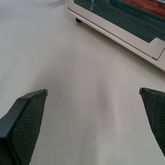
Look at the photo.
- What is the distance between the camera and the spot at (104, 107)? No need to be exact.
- The spot at (104, 107) sits about 18 centimeters away.
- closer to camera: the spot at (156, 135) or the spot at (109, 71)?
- The spot at (156, 135) is in front.
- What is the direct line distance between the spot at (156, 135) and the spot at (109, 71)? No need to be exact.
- Roughly 17 centimeters in a straight line.
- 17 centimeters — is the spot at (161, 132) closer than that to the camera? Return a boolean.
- true
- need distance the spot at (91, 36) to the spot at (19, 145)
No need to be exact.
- Around 30 centimeters, point to point.
